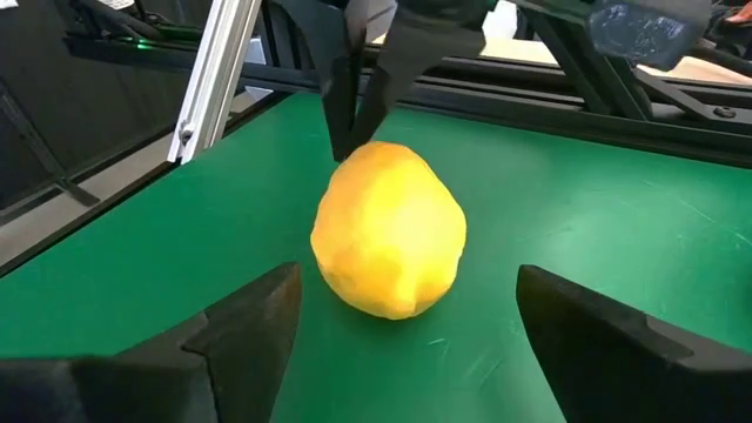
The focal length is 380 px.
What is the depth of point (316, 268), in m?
0.155
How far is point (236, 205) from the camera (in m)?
0.188
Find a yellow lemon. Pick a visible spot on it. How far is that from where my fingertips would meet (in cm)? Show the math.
Where the fingertips would meet: at (415, 278), depth ≈ 10.9 cm
Yellow lemon: at (390, 228), depth ≈ 11.1 cm
Ahead = object depth - fingertip depth = 11.1 - 10.9 = 0.2 cm
Right of the fingertips ≈ -0.7 cm
Down from the fingertips ≈ -1.4 cm
Straight-line distance = √(ahead² + right² + down²) = √(0.2² + (-0.7)² + (-1.4)²) = 1.6 cm
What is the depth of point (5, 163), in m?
1.496
